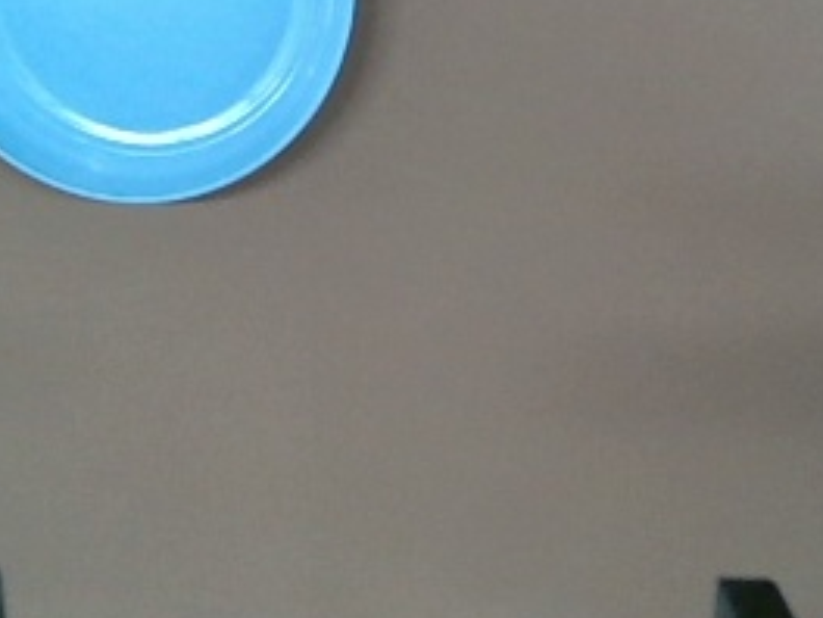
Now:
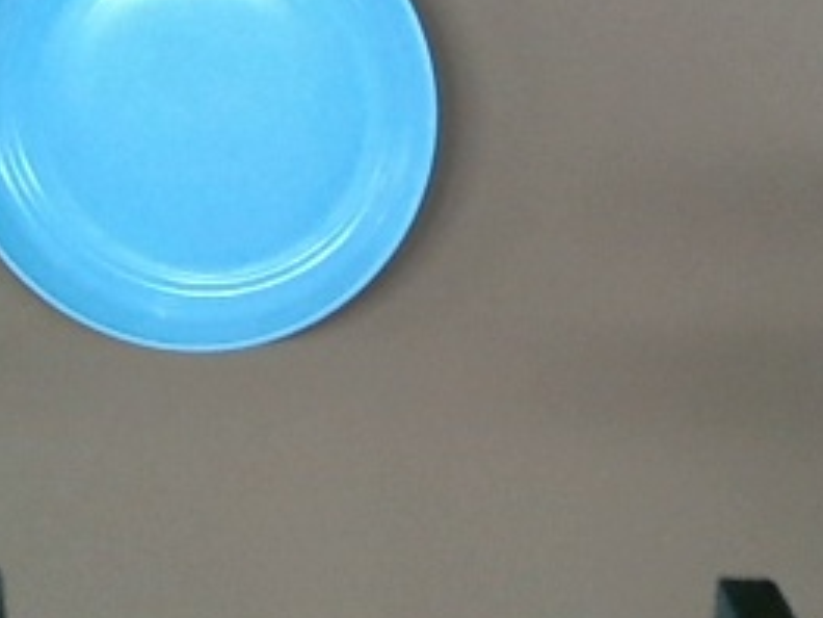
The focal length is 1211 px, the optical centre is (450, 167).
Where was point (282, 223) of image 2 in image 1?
[214, 87]
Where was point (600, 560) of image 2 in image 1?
[507, 406]
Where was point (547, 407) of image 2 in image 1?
[458, 263]
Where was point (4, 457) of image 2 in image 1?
out of view
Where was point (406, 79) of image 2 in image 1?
out of view
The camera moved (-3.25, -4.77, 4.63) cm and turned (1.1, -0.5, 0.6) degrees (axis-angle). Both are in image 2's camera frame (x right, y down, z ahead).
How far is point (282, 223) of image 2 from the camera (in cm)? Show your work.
In image 1: (214, 87)
Lens distortion: small
With the camera's turn undone = (214, 87) rotated by (-1.1, 0.5, -0.6) degrees = (224, 113)
Disparity in y = 113 - 223 = -110 px
Pixels from centre = 113 - 167 = -54 px
Depth = (focal length * move down - pixels from centre * move ahead) / disparity = (1211 * (-4.77) - (-54) * 4.63) / (-110) = (-5776.47 - (-250.02)) / (-110) = -5526.45 / (-110) = 50.2 cm
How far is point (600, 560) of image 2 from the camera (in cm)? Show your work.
In image 1: (507, 406)
Lens distortion: small
With the camera's turn undone = (507, 406) rotated by (-1.1, 0.5, -0.6) degrees = (520, 430)
Disparity in y = 430 - 560 = -130 px
Pixels from centre = 430 - 167 = 263 px
Depth = (focal length * move down - pixels from centre * move ahead) / disparity = (1211 * (-4.77) - 263 * 4.63) / (-130) = (-5776.47 - 1217.69) / (-130) = -6994.16 / (-130) = 53.8 cm
